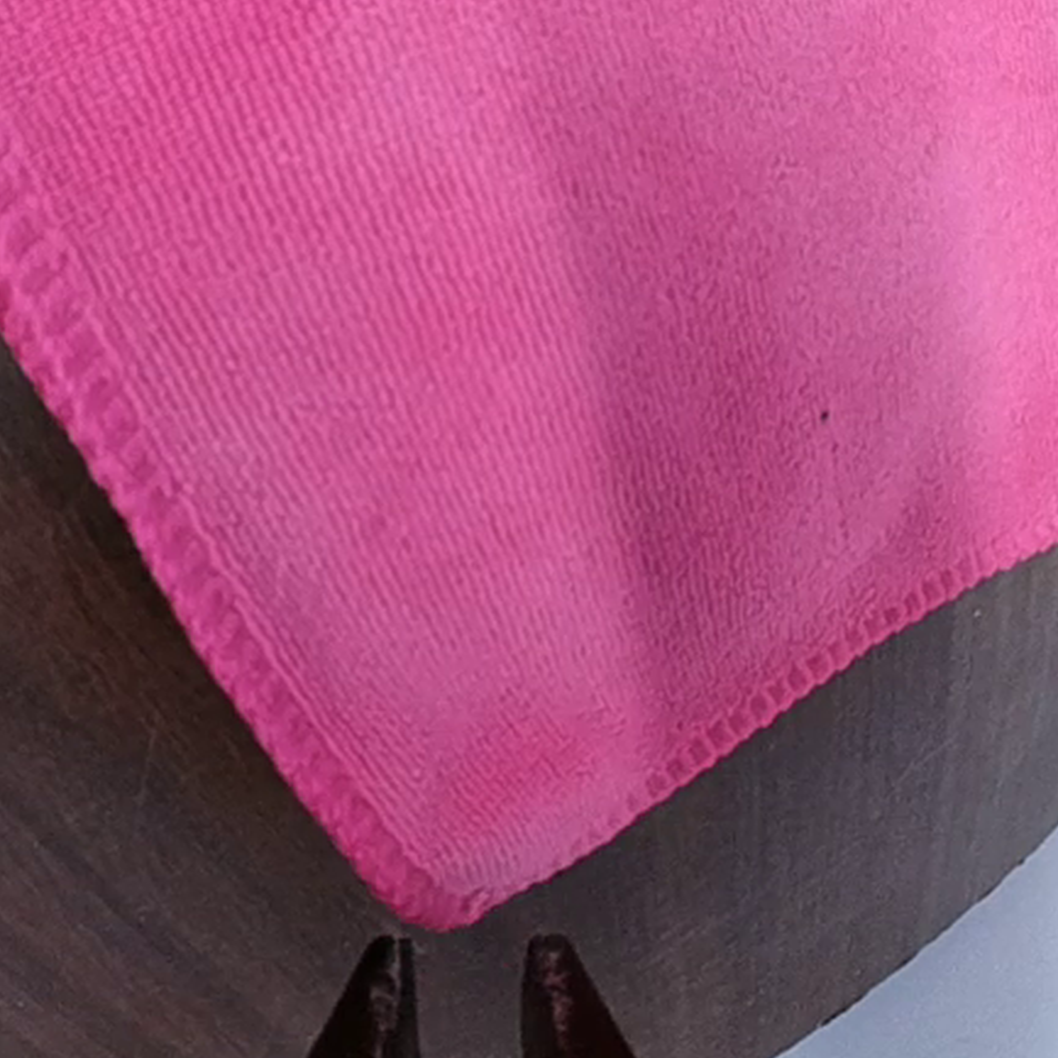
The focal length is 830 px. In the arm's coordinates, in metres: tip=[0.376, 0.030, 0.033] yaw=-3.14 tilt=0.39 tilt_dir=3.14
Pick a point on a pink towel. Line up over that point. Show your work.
Pink towel: at (550, 343)
Going straight down, the gripper lands at: (442, 917)
Error right in the image ≈ 0.016 m
Error up in the image ≈ 0.070 m
Image right, in the arm's axes = (cos(yaw), sin(yaw)) = (cos(-3.14), sin(-3.14)) = (-1.000, -0.002)
Image up, in the arm's axes = (-sin(yaw), cos(yaw)) = (0.002, -1.000)
Move = error right × image right + error up × image up = 0.016 × (-1.000, -0.002) + 0.070 × (0.002, -1.000) = (-0.016, -0.070) m
New position = tip + move = (0.376, 0.030) + (-0.016, -0.070) = (0.360, -0.040) m
Length of the move = √((-0.016)² + (-0.070)²) = 0.072 m
Lined up before moving (within 0.02 m)? 0.072 ≥ 0.02, so no
